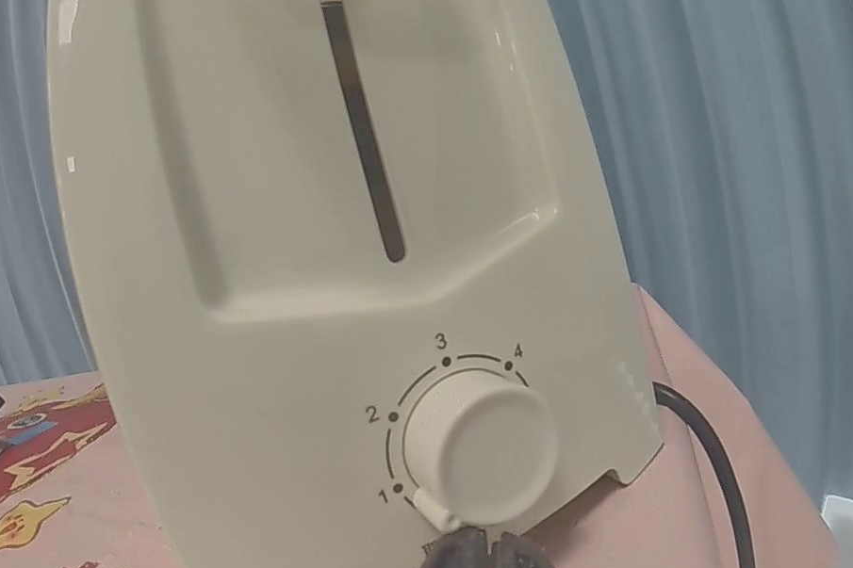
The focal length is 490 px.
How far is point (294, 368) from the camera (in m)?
0.08
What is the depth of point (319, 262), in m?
0.09
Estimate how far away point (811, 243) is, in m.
0.77
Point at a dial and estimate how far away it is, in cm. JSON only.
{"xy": [470, 448], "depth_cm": 8.5}
